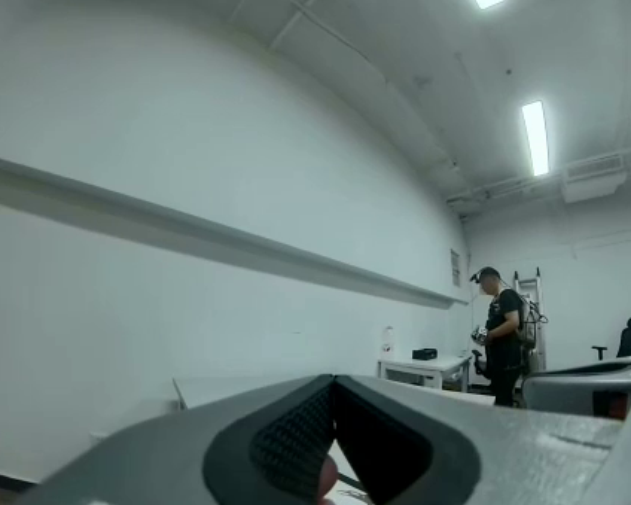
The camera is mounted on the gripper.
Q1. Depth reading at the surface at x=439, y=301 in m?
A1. 2.59 metres

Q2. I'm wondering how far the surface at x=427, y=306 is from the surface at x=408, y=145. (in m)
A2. 1.86 metres

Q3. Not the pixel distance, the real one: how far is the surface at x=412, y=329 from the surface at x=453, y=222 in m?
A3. 2.02 metres

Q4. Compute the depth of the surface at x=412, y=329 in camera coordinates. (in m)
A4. 2.08 metres

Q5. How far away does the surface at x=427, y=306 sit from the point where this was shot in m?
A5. 2.35 metres

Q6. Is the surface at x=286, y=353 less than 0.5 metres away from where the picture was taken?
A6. no

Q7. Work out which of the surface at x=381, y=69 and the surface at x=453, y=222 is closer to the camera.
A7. the surface at x=381, y=69

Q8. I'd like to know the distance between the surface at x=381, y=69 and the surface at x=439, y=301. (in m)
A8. 2.68 metres

